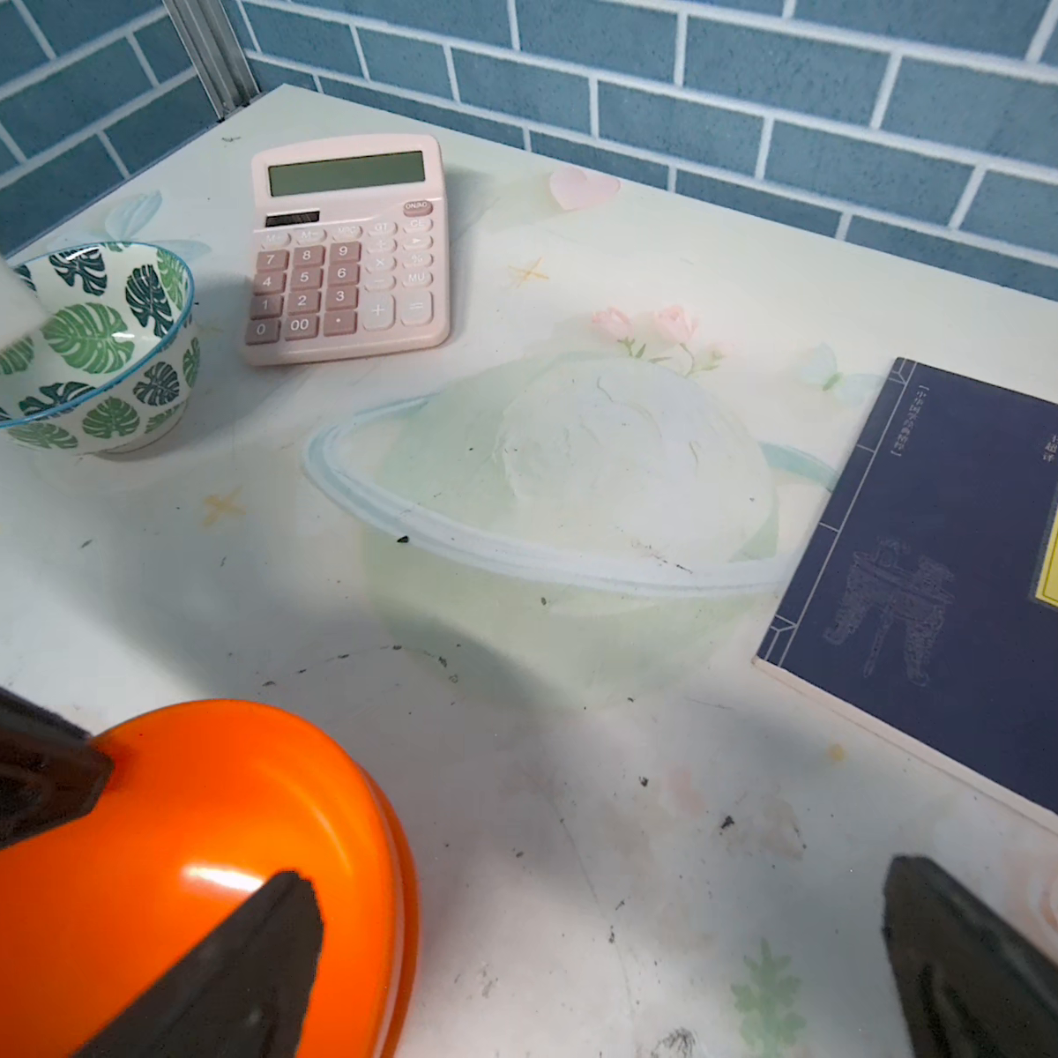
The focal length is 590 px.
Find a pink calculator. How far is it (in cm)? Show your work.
Location: (351, 204)
Edges: (255, 253), (447, 242)
Apparent size = sqrt((447 - 255)^2 + (253 - 242)^2) = 192 px
Real size ≈ 11.6 cm
Depth = focal length * real size / apparent size = 590 * 11.6 / 192 = 35.6 cm
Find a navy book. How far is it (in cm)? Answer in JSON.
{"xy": [974, 600], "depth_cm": 24.5}
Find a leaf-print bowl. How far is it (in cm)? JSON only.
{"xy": [122, 310], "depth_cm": 32.9}
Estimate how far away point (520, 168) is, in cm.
44.1
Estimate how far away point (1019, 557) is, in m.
0.253
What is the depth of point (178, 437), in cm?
31.9
